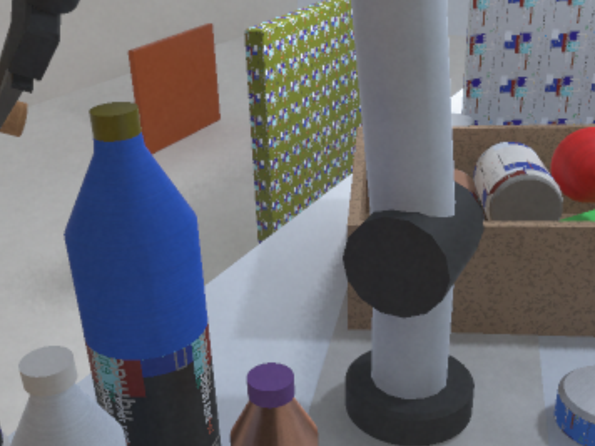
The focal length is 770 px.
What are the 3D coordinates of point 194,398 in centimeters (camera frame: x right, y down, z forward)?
(-7.2, 12.3, 52.9)

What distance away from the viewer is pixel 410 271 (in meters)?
0.573

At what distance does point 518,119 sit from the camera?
3.858ft

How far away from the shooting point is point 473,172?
1.022 meters

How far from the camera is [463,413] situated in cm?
64.0

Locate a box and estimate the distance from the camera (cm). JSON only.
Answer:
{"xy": [545, 37], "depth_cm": 112.4}

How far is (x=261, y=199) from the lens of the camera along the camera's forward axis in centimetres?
206.4

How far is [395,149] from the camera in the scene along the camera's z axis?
0.556 meters

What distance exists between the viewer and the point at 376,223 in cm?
57.0

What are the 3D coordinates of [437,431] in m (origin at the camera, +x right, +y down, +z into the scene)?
(0.114, 0.171, 0.629)

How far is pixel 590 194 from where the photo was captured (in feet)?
2.828
